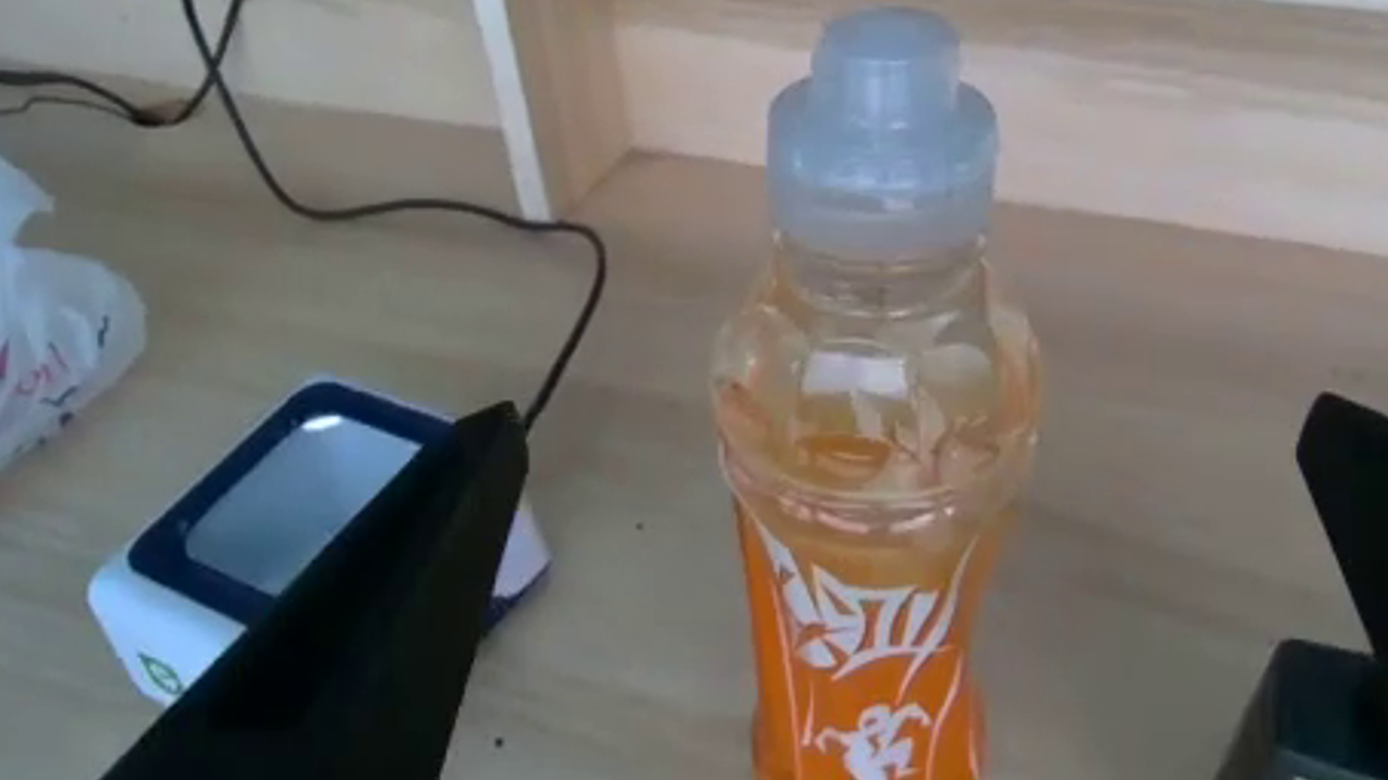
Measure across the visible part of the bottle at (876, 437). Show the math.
Real span ~ 6.3 cm
Edges: (719, 437), (1034, 437)
Span in pixels = 1034 - 719 = 315 px
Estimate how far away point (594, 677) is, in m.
0.34
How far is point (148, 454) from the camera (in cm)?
41.2
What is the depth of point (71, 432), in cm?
42.5
